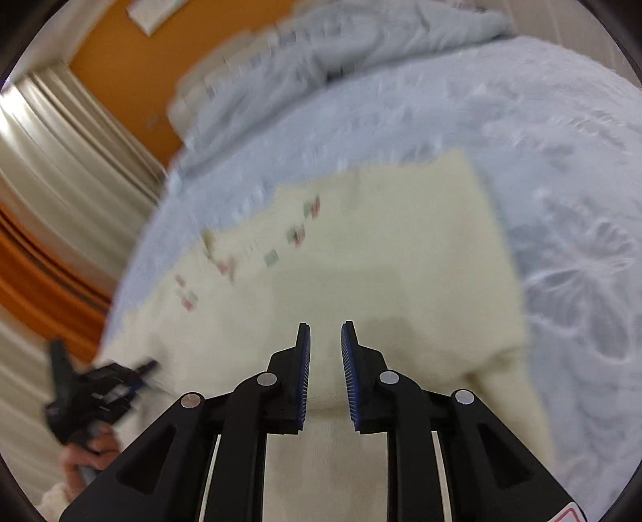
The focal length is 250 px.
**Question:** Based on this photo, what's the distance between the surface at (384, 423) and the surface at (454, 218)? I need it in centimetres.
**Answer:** 15.7

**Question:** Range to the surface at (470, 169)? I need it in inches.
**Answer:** 7.4

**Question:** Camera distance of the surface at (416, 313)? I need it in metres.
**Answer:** 0.147

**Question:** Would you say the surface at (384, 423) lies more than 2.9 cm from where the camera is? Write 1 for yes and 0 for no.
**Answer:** 1

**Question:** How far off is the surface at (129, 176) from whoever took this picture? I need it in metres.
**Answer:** 1.359

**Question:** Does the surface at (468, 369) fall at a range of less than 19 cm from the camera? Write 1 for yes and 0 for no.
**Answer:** 1

